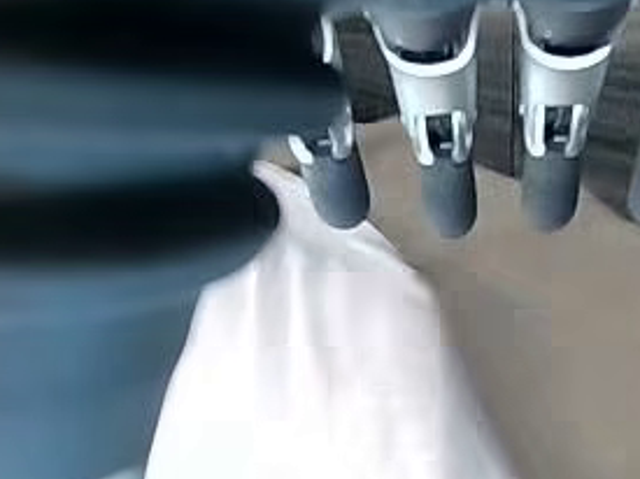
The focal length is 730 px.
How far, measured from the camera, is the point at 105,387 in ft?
0.232

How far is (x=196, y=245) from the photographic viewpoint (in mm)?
67

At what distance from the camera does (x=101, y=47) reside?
0.057 meters

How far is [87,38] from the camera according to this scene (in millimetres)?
57

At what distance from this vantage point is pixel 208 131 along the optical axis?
0.207 ft

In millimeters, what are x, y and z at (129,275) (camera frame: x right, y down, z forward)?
(-15, 3, 64)

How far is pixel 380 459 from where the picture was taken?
0.336 metres

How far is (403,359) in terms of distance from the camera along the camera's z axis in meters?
0.373

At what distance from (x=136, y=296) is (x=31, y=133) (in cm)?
1.5

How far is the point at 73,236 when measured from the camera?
6.3 centimetres

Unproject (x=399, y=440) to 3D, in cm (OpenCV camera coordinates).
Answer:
(3.7, 9.5, 33.7)

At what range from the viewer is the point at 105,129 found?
0.059m

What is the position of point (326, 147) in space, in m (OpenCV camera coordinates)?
(0.002, -0.017, 0.148)
